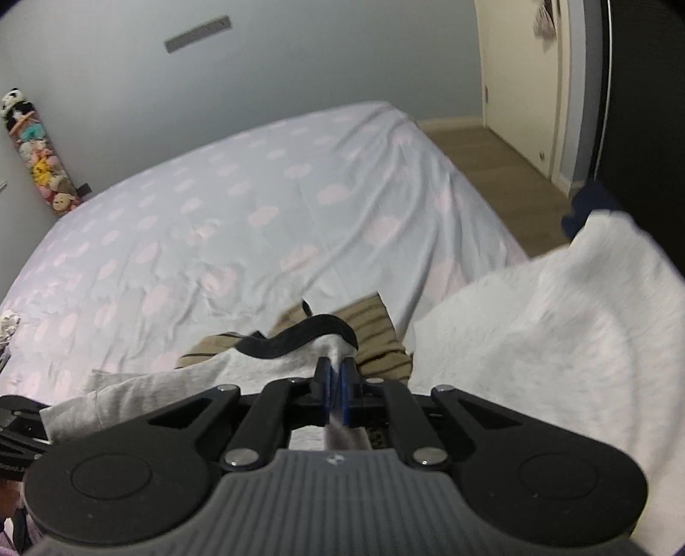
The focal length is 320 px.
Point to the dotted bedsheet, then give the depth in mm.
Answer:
(240, 205), 698 mm

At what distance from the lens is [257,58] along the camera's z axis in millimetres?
1423

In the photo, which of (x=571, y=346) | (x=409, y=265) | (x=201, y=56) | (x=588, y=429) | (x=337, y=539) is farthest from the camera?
(x=201, y=56)

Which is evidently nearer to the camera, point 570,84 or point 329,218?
point 329,218

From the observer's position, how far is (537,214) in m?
1.24

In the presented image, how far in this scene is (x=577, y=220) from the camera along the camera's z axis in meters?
0.22

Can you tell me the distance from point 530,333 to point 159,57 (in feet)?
6.94

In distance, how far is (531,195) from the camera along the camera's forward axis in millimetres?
1338

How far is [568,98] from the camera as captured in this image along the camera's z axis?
1.00 metres

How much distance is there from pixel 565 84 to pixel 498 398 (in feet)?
5.23

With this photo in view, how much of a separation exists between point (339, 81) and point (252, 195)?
134.1cm

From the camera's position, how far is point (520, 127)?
150.3 centimetres

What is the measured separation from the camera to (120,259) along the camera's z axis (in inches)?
26.61

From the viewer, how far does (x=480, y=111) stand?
184.3cm

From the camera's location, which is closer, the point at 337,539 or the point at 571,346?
the point at 337,539

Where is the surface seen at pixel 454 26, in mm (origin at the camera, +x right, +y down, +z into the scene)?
(705, -1635, 1411)

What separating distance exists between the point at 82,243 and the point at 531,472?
1234 millimetres

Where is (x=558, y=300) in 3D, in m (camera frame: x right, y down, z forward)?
(0.121, 0.007, 0.150)
